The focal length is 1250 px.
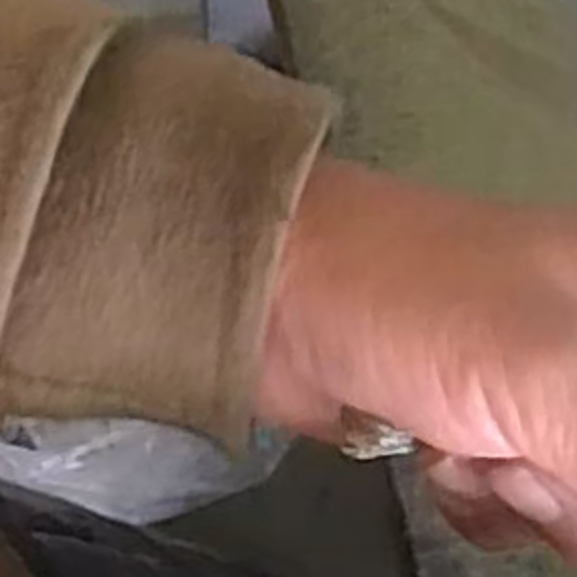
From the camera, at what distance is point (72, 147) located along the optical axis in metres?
0.240

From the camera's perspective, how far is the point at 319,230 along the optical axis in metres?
0.234

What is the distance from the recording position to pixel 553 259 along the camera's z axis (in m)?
0.237

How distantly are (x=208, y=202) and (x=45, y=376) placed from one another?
0.055 metres

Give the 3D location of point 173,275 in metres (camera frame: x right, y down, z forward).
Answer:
(-0.022, -0.003, 0.239)

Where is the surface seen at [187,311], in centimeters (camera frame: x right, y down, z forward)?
(-1.9, 0.4, 23.9)

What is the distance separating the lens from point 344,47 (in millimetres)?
359

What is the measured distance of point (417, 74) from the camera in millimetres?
357

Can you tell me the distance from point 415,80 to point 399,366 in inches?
5.84

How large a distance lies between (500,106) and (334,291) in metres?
0.149

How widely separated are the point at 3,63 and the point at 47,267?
0.042 metres

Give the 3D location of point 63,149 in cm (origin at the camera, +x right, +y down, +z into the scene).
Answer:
(-4.4, -2.7, 24.0)

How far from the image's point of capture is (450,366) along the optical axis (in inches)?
8.83

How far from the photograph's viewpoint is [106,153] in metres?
0.240

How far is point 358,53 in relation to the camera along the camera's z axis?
1.177ft

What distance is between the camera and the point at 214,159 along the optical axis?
0.788ft

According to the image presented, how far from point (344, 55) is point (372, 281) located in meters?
0.144

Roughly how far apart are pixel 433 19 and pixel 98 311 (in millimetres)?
169

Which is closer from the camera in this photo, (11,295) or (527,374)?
(527,374)
